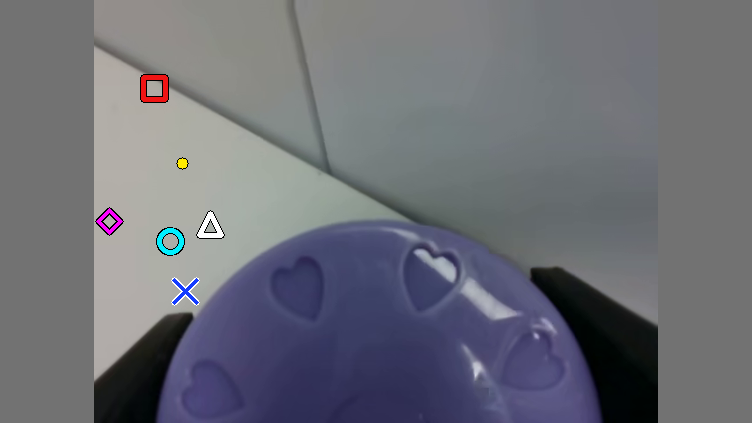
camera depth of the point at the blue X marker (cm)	20.2
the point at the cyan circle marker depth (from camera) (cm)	21.8
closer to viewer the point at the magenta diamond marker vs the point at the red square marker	point at the magenta diamond marker
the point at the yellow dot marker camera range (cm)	25.0
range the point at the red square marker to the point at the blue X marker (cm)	14.1
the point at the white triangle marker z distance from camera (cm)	22.4
